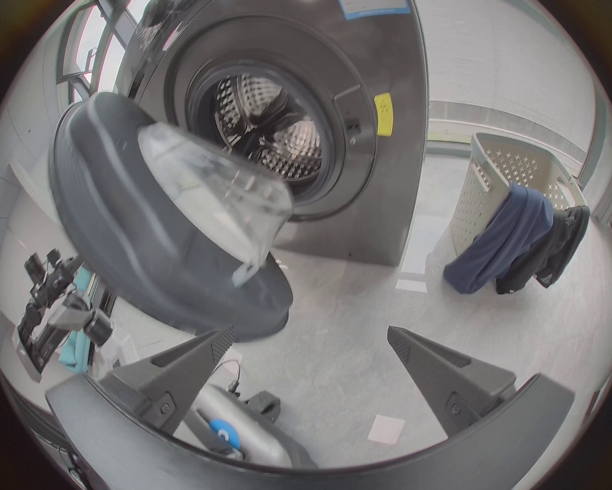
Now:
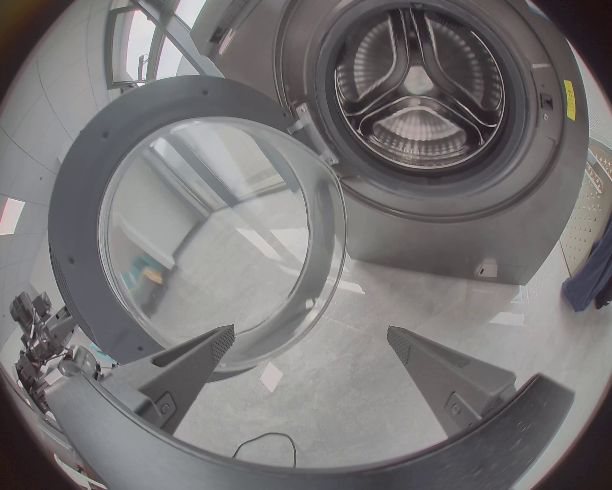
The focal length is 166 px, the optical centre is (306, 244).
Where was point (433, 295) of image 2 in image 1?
[318, 272]
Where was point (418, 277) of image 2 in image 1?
[310, 258]
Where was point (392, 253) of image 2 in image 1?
[285, 241]
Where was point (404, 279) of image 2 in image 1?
[299, 260]
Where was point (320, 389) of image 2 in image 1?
[241, 347]
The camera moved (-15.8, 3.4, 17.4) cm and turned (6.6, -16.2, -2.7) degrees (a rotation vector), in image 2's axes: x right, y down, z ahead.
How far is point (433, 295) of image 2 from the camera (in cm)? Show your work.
Match in image 1: (318, 272)
Lens distortion: too large to triangulate
Estimated depth ≈ 40.1 cm
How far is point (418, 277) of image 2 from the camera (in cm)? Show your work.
Match in image 1: (310, 258)
Lens distortion: too large to triangulate
Estimated depth ≈ 45.6 cm
